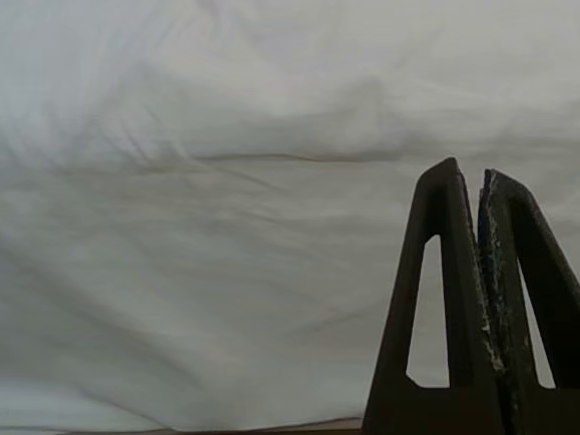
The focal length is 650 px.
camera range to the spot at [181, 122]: 0.361 m
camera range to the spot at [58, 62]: 0.390 m
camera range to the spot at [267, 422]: 0.455 m
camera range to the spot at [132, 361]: 0.453 m
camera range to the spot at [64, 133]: 0.375 m
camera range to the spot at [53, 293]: 0.431 m
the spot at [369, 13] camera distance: 0.367 m
